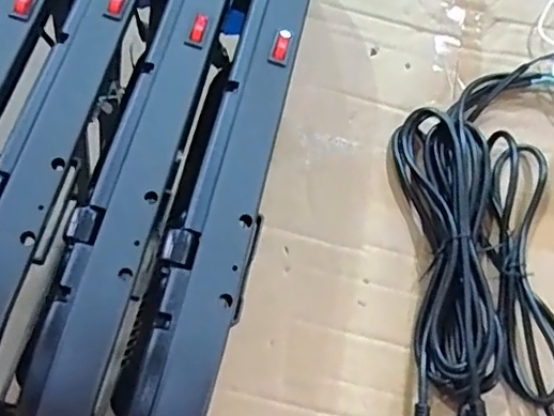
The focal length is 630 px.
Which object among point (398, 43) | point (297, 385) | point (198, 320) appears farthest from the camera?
point (398, 43)

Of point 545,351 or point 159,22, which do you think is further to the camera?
point 545,351

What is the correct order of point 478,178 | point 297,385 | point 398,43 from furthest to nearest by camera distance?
point 398,43
point 478,178
point 297,385

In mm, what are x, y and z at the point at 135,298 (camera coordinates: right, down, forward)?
(-86, 54, 387)

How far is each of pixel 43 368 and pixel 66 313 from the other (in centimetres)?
3.8

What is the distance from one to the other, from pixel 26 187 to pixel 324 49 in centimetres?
31.8

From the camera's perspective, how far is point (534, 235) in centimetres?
55.0

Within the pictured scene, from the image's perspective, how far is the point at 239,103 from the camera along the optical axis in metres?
0.420

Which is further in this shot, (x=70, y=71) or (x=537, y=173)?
(x=537, y=173)

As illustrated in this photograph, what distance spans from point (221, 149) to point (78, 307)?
129mm

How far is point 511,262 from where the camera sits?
20.93 inches

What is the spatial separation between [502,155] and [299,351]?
0.258 metres

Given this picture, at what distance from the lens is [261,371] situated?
19.45 inches

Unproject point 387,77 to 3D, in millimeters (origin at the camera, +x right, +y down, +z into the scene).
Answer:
(106, -126, 598)

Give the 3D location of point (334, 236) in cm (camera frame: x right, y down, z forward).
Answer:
(4.9, 2.4, 54.5)

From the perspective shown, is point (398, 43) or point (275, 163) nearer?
point (275, 163)

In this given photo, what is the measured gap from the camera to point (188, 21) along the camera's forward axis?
0.435 metres

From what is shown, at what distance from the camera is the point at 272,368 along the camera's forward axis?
1.628 feet

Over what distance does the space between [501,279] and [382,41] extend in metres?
0.252

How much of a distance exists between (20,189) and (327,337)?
0.860 ft

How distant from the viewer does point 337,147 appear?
1.876ft

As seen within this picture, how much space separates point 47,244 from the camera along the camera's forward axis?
1.291 feet

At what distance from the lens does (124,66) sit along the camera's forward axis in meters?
0.447
